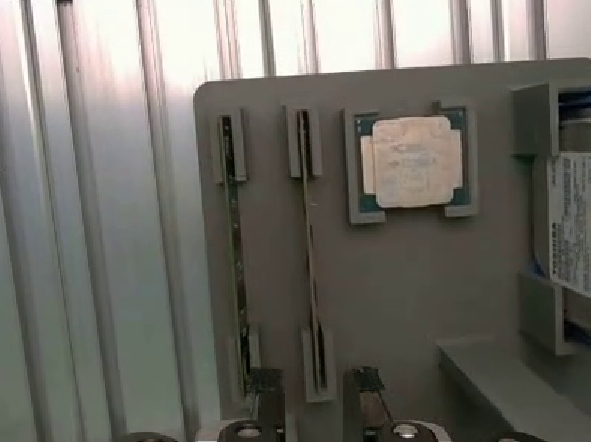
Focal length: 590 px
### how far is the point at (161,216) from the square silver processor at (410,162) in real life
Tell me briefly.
Roughly 0.13 meters in a straight line.

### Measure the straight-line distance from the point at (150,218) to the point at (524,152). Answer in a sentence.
That's roughly 0.19 meters.

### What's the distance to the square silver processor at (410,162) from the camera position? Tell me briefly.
About 0.29 meters.

